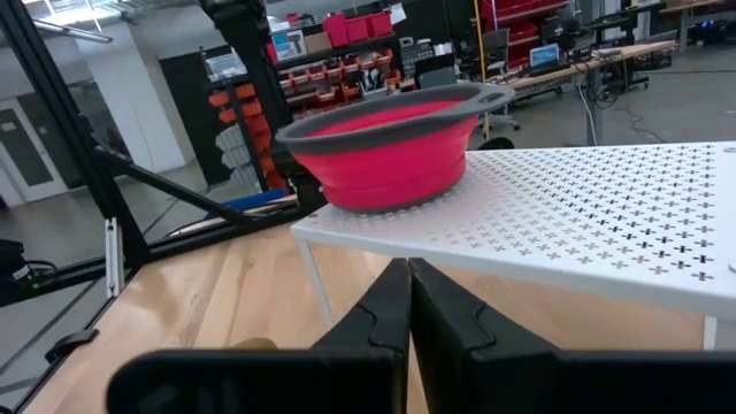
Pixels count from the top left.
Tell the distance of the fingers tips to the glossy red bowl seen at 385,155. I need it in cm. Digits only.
17.0
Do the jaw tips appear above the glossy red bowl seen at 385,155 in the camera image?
No
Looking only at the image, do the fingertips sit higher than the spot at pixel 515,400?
Yes
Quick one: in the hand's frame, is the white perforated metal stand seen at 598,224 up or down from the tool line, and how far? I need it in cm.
down: 3.2
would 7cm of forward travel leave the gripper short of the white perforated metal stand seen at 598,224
Yes
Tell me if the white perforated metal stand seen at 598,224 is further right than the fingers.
Yes
